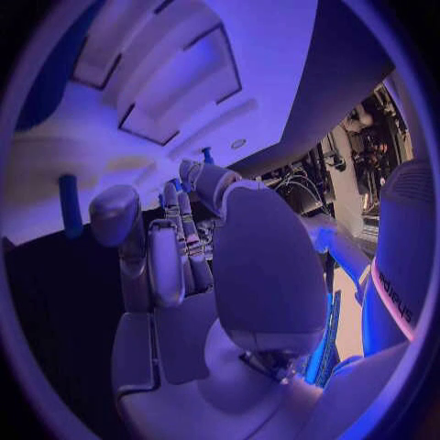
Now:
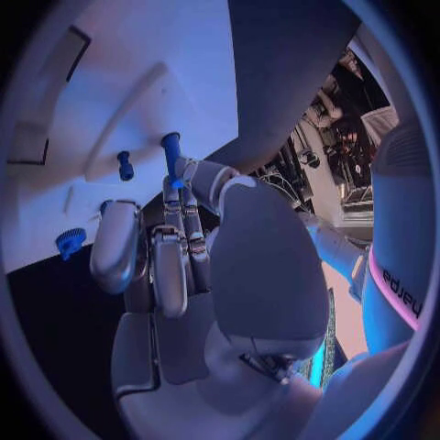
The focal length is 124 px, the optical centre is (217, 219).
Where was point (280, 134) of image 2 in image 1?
[312, 139]
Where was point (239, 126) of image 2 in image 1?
[282, 134]
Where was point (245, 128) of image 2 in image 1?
[285, 136]
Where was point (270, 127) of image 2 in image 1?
[305, 136]
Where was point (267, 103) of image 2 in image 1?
[306, 121]
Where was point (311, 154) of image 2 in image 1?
[338, 157]
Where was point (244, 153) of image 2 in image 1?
[279, 152]
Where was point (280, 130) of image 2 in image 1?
[313, 136]
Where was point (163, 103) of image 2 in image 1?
[243, 119]
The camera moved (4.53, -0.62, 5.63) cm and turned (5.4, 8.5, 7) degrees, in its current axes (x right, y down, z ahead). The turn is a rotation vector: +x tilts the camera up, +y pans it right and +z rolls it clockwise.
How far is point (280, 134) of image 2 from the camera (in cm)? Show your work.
Match in image 1: (312, 139)
Lens distortion: too large to triangulate
Depth ≈ 29.1 cm
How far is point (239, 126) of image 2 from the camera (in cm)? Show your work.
Match in image 1: (282, 134)
Lens distortion: too large to triangulate
Depth ≈ 17.8 cm
